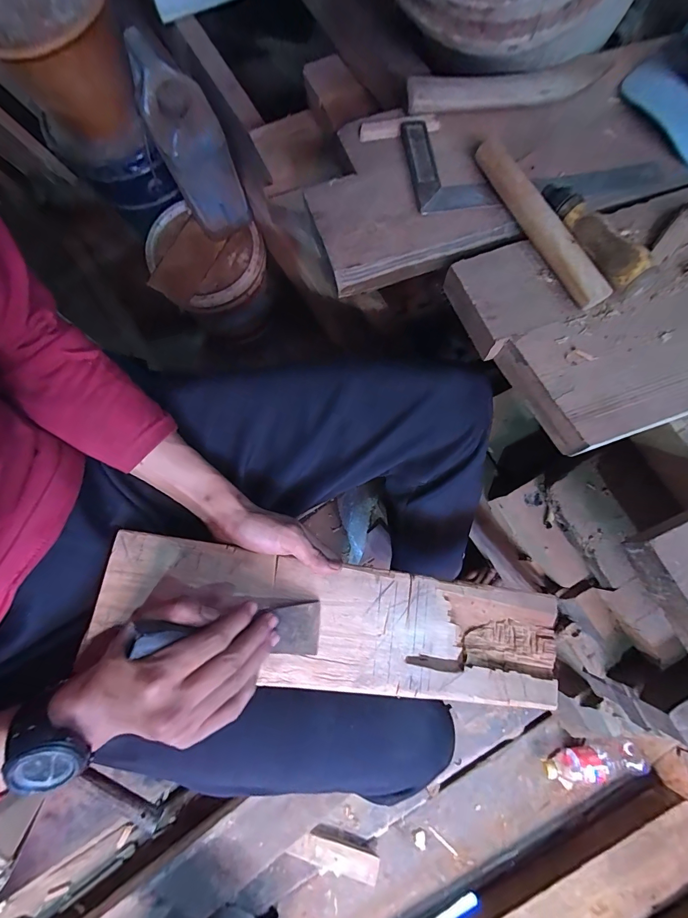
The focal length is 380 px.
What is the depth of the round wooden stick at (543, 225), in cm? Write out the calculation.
Endpoints: (479, 144), (599, 303)
Physical span ~ 18.9 cm
Span in the image = sqrt((599 - 479)**2 + (303 - 144)**2) = 199 px
Distance = focal length * physical span / span in the image = 380 * 18.9 / 199 = 36.1 cm
